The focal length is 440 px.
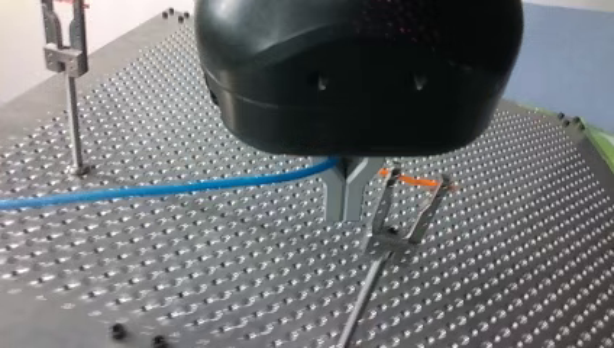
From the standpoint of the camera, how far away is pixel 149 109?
1.810 feet

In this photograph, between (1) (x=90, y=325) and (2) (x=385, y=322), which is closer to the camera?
(1) (x=90, y=325)

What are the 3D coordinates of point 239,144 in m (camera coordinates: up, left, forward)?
(0.053, 0.088, 0.533)

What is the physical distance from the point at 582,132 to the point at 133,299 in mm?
803

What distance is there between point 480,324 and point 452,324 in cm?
2.9

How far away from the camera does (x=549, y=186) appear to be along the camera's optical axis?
0.615 m

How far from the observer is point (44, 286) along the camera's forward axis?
32.6cm

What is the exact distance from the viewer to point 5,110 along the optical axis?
48.5cm

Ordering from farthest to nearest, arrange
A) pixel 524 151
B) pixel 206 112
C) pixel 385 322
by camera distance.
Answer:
pixel 524 151 → pixel 206 112 → pixel 385 322

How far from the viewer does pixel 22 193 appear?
0.394 metres

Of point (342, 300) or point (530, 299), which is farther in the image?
point (530, 299)

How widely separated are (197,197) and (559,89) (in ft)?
3.266

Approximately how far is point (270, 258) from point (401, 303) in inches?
4.84

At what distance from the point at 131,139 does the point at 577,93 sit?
3.363ft

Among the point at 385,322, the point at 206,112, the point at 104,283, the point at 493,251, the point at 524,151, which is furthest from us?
the point at 524,151

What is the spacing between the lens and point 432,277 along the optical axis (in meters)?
0.423

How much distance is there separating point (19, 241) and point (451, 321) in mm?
363

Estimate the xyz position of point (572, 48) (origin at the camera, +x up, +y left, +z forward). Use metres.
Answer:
(0.351, -0.658, 1.113)

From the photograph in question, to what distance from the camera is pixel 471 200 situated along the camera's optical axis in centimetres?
54.2

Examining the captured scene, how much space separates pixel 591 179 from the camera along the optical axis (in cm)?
65.9

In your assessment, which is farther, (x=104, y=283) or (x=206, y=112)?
(x=206, y=112)

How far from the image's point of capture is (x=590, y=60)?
1092 millimetres

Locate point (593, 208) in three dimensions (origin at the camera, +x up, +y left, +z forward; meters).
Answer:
(-0.027, -0.378, 0.593)
